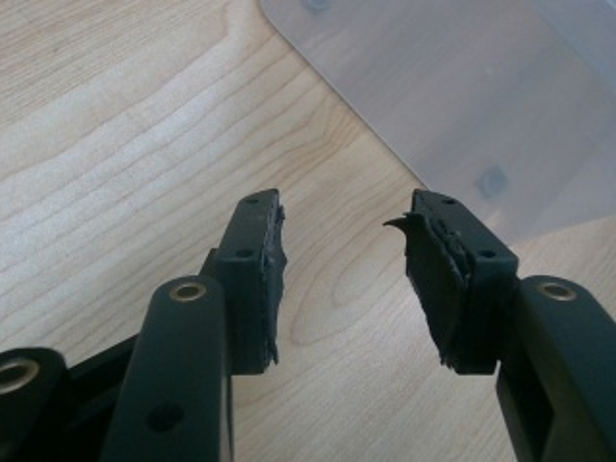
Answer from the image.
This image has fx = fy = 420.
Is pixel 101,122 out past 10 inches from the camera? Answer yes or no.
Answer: no
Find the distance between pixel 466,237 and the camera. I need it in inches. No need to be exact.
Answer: Estimated at 3 inches.
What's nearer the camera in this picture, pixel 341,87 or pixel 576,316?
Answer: I'd say pixel 576,316.
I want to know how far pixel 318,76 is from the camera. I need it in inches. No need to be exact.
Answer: I'd say 7 inches.
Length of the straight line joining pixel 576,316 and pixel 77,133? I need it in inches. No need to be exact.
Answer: About 7 inches.
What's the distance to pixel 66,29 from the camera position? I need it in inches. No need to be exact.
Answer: It's 7 inches away.
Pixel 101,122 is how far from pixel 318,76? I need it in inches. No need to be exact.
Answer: ~4 inches
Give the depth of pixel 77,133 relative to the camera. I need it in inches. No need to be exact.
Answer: Close to 6 inches.
